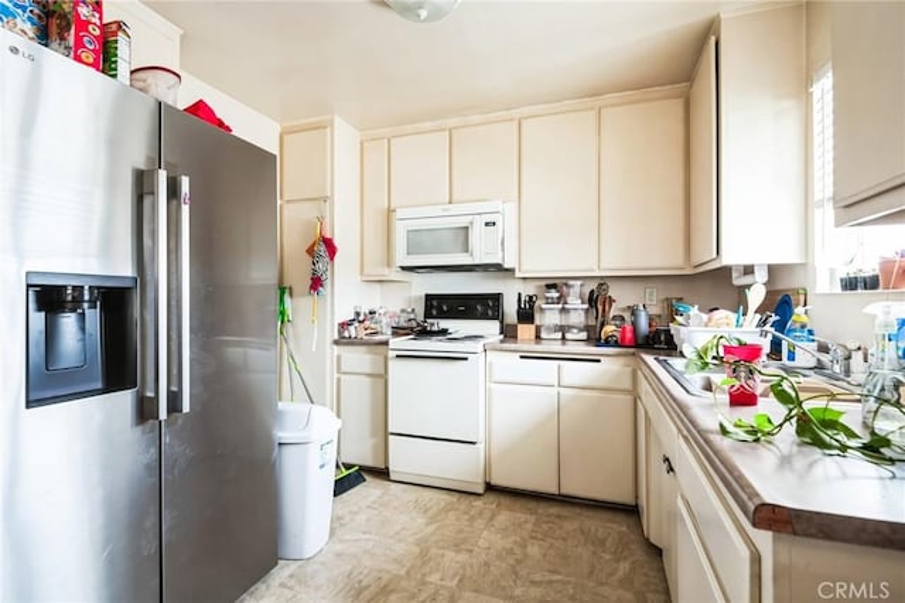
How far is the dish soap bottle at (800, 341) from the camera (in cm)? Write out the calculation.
Edges: (800, 307), (799, 367)
Actual size ≈ 23.1 cm
Size in pixels = √((800 - 799)² + (367 - 307)²) = 60 px
Focal length ≈ 430 px
Distance = focal length · actual size / size in pixels = 430 · 23.1 / 60 = 165.6 cm
